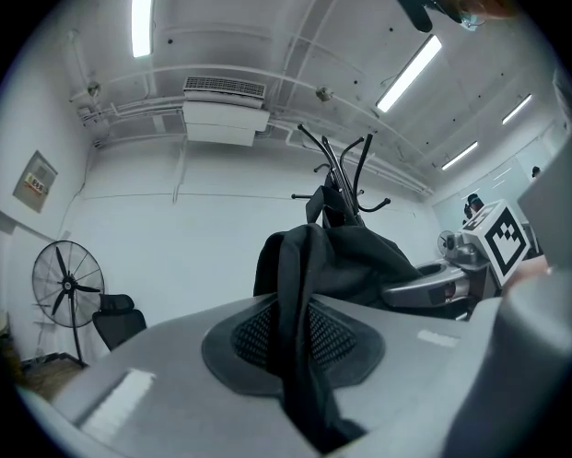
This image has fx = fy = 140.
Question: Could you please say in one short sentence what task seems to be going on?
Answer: A piece of black cloth seems to be being handled, perhaps to hang it up or take it down.

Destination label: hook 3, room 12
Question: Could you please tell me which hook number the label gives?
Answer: The label gives hook 3.

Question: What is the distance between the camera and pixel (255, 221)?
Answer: 147 cm or so.

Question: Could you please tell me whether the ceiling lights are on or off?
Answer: The ceiling lights are on.

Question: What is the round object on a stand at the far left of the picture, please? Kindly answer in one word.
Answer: Fan

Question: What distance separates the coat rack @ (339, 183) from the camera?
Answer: 44 cm, roughly.

